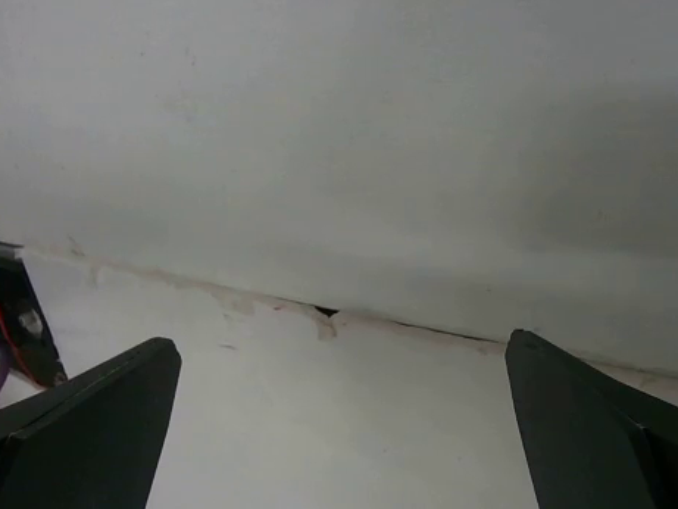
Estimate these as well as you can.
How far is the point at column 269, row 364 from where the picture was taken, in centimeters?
About 25.0 cm.
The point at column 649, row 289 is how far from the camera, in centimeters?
About 14.3 cm.
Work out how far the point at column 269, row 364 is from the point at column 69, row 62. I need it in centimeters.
About 16.9 cm.
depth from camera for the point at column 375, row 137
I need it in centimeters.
About 18.1 cm.
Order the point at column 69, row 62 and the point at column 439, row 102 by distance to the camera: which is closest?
The point at column 439, row 102.
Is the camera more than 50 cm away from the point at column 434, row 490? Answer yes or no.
No.
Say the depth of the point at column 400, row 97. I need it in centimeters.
About 17.1 cm.
